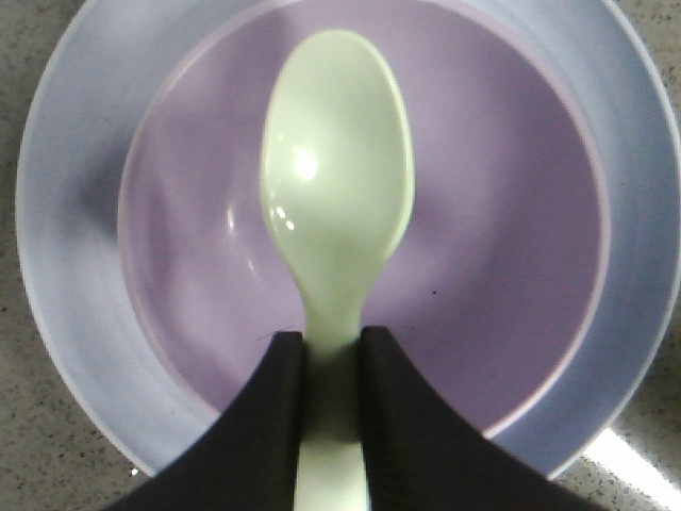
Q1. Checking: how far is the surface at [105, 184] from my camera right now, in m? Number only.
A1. 0.195

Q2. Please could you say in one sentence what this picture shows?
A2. The picture shows a pale green spoon held by a dark gripper over a purple bowl nested in a larger pale bluish one, on a speckled surface.

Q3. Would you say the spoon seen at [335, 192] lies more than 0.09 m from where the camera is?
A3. Yes

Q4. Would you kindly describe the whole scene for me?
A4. A dark gripper holds a pale green spoon above a purple bowl, which sits inside a larger pale bluish bowl or dish. Underneath is a speckled grey-brown surface, with a bright streak of light near the lower right corner.

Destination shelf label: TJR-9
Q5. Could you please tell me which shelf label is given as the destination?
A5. Shelf label TJR-9

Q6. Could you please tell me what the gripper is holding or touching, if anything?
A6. The gripper is holding a pale green spoon between its dark fingers.

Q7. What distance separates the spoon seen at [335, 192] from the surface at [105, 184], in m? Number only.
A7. 0.114

